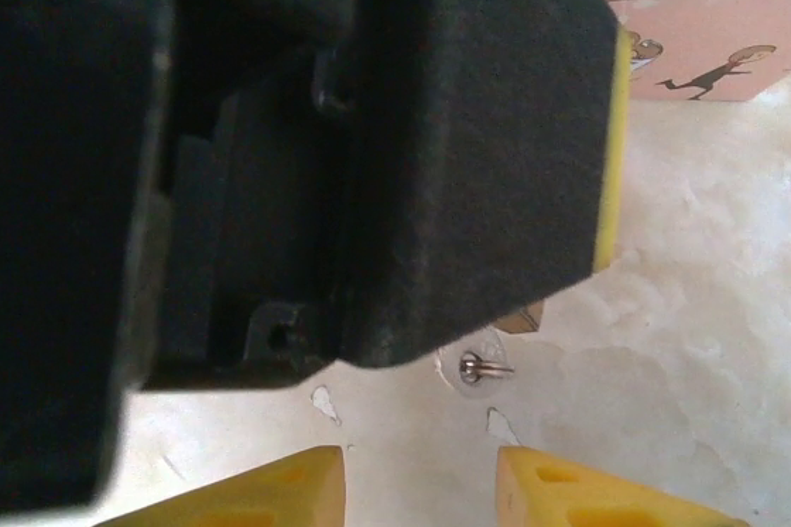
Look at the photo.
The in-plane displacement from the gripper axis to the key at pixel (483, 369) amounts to 1.9 centimetres right and 2.8 centimetres down.
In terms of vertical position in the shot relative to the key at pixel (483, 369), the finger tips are further down.
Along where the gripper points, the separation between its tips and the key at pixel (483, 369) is 6.8 centimetres.
